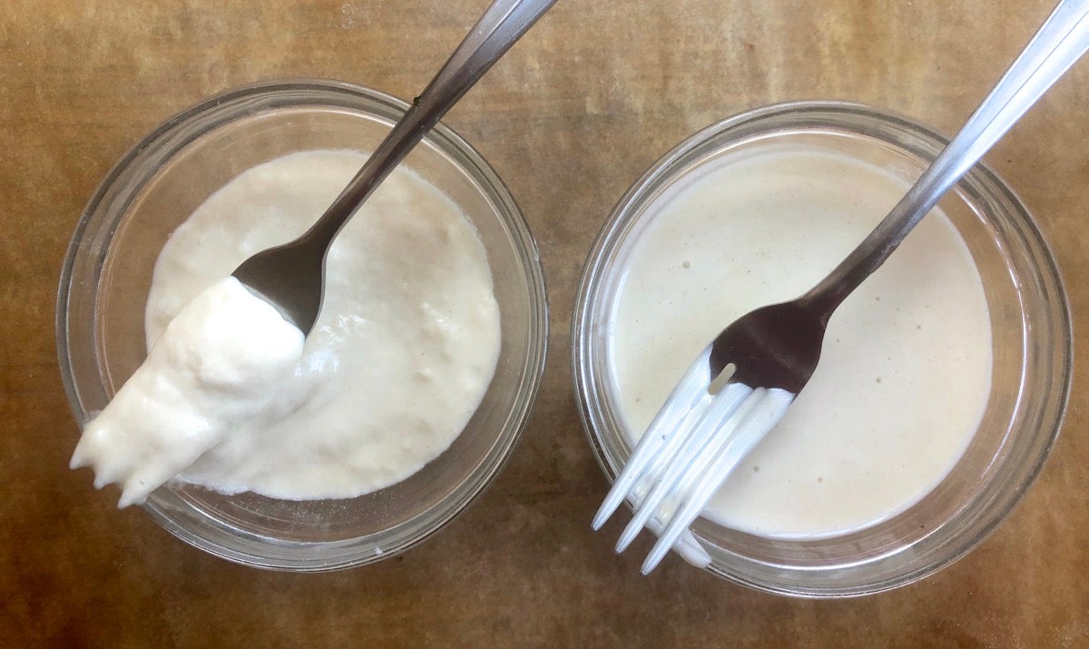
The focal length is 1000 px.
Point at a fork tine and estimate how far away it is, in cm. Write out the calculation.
Location: (722, 467)
Edges: (642, 571), (783, 390)
Span in pixels = √((783 − 642)² + (571 − 390)²) = 229 px
Actual span ≈ 4.9 cm
Depth = focal length × actual span / span in pixels = 1000 × 4.9 / 229 = 21.4 cm
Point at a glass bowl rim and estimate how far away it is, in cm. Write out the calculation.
Location: (770, 126)
Edges: (617, 201), (1053, 445)
Span in pixels = √((1053 − 617)² + (445 − 201)²) = 500 px
Actual span ≈ 11.2 cm
Depth = focal length × actual span / span in pixels = 1000 × 11.2 / 500 = 22.4 cm
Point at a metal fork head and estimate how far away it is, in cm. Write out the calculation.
Location: (715, 418)
Edges: (617, 551), (811, 300)
Span in pixels = √((811 − 617)² + (551 − 300)²) = 317 px
Actual span ≈ 6.8 cm
Depth = focal length × actual span / span in pixels = 1000 × 6.8 / 317 = 21.5 cm
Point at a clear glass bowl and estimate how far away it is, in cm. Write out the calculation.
Location: (1012, 377)
Edges: (693, 137), (998, 521)
Span in pixels = √((998 − 693)² + (521 − 137)²) = 490 px
Actual span ≈ 11.4 cm
Depth = focal length × actual span / span in pixels = 1000 × 11.4 / 490 = 23.3 cm
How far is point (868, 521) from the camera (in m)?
0.24
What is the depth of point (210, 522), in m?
0.23
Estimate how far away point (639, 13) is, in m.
0.24
